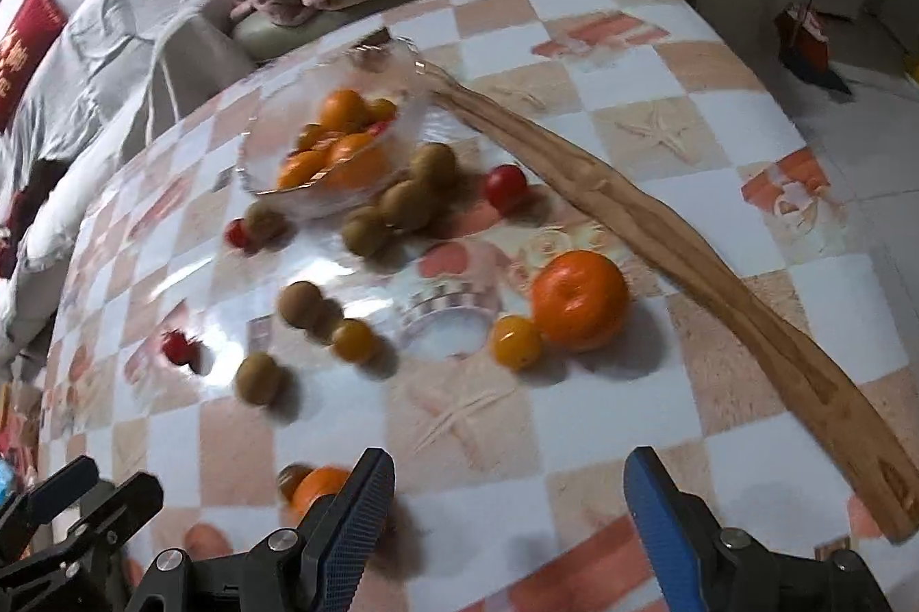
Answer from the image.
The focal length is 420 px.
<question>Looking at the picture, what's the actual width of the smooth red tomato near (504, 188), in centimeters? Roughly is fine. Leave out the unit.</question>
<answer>2</answer>
